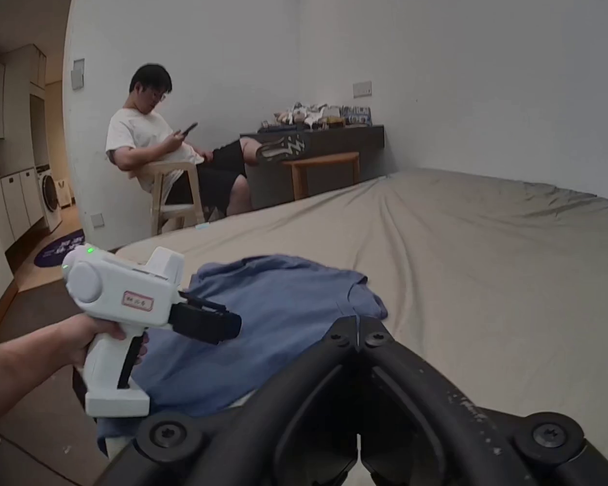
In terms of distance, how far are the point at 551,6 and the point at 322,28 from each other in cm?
164.5

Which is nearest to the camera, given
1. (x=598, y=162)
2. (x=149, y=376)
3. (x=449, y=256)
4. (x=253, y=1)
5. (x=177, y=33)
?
(x=149, y=376)

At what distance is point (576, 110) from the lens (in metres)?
0.618

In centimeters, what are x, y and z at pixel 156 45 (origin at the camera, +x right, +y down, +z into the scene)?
(-114.5, -129.7, 146.3)

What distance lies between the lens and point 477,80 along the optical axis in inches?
37.39

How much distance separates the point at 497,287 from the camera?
1.337 feet

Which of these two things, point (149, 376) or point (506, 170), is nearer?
point (149, 376)

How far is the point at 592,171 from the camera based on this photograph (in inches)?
25.45

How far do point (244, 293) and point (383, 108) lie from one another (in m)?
1.475

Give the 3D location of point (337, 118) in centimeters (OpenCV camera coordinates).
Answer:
(18.4, -75.6, 155.1)

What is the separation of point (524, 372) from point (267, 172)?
1.608 metres

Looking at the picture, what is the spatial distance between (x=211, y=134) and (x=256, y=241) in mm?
1478

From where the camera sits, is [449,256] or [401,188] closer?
[449,256]

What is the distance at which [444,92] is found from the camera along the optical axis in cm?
112.0

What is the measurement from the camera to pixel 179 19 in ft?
4.796

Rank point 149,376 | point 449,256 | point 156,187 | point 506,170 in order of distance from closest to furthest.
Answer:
point 149,376, point 449,256, point 506,170, point 156,187

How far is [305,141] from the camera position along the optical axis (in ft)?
4.210

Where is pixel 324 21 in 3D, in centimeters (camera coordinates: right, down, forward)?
(7.3, -167.1, 163.9)

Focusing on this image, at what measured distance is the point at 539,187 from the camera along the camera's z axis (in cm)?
84.1

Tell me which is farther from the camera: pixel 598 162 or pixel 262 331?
pixel 598 162

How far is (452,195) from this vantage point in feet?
2.930

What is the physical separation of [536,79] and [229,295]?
1.344 m

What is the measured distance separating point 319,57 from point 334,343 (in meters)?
2.263
